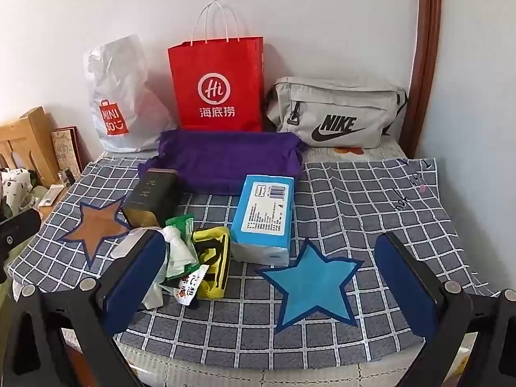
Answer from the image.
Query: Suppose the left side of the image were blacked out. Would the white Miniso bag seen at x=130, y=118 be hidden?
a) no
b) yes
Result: b
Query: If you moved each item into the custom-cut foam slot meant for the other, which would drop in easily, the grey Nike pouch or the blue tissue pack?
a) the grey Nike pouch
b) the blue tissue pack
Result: b
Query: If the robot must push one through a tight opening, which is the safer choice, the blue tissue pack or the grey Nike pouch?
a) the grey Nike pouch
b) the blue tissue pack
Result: b
